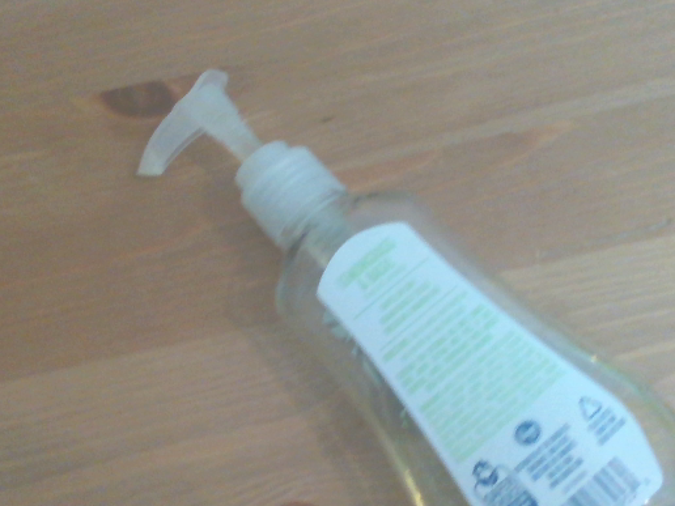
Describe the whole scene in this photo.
A clear pump bottle lies on its side on a wooden surface, with its nozzle towards the upper left. The label facing the camera carries blurry printed text, a few symbols and a barcode. The base of the bottle runs out of the frame at the lower right.
camera to the point at 526,332 distance pls
~204 millimeters.
depth of the point at 513,354
~201 millimeters.
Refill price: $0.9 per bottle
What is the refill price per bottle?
$0.9 per bottle
Is the point at 620,152 in front of the sanitizer located at 457,385, as seen from the camera?
No.
For this image, determine the depth of the point at 465,456.
~199 millimeters.
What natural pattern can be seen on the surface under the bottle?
Wood grain with knots
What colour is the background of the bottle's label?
The label's background is white.
